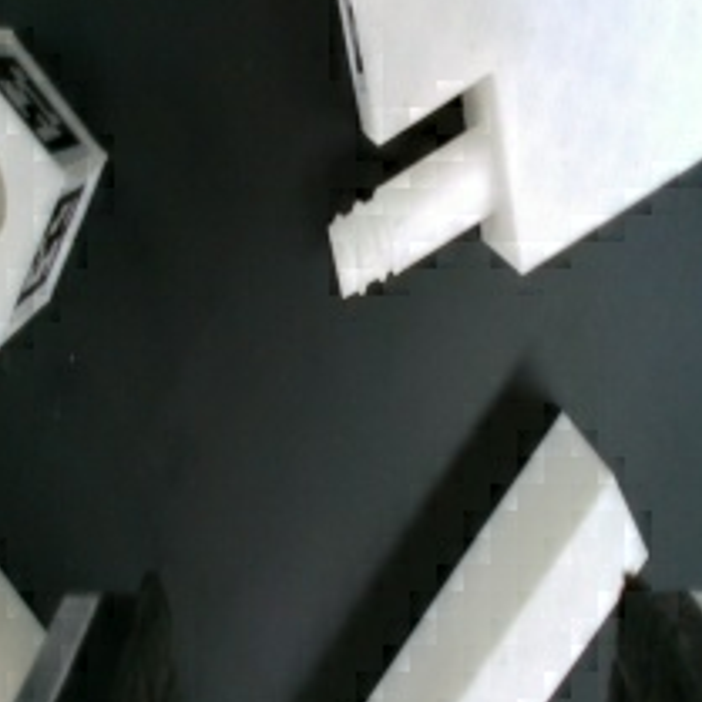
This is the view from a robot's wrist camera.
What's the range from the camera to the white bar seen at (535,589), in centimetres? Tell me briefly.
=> Its depth is about 15.5 cm.
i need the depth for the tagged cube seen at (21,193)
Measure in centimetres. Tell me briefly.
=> Looks like 12.4 cm.
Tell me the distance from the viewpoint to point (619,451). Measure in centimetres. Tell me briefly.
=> Estimated at 18.4 cm.
